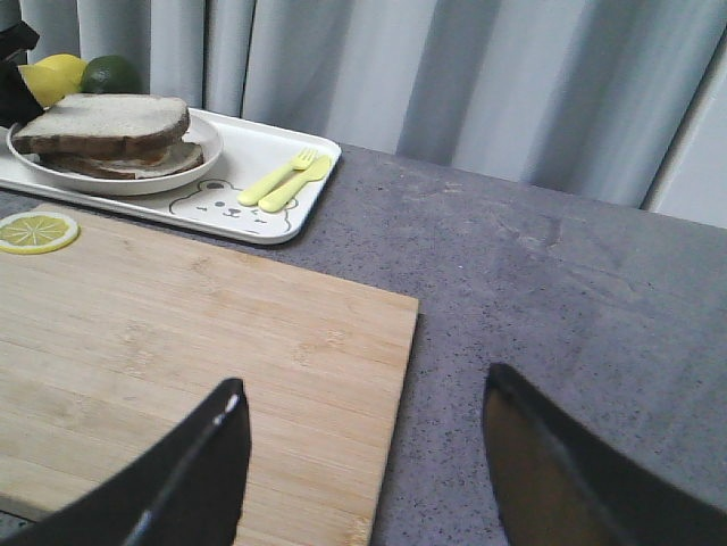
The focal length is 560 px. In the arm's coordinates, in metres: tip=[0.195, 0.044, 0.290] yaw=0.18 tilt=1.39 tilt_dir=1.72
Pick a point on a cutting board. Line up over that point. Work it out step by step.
Cutting board: at (127, 321)
Going straight down, the gripper lands: below the image
Gap right in the image: about -0.136 m
Gap up in the image: about 0.212 m
Image right, in the arm's axes = (cos(yaw), sin(yaw)) = (cos(0.18), sin(0.18)) = (0.984, 0.179)
Image up, in the arm's axes = (-sin(yaw), cos(yaw)) = (-0.179, 0.984)
Move = gap right * image right + gap up * image up = -0.136 * (0.984, 0.179) + 0.212 * (-0.179, 0.984) = (-0.172, 0.184) m
Goal = tip + move = (0.195, 0.044) + (-0.172, 0.184) = (0.023, 0.228) m
Length of the move = sqrt((-0.172)^2 + 0.184^2) = 0.252 m
Lined up before the move (within 0.02 m)? 0.252 >= 0.02, so no
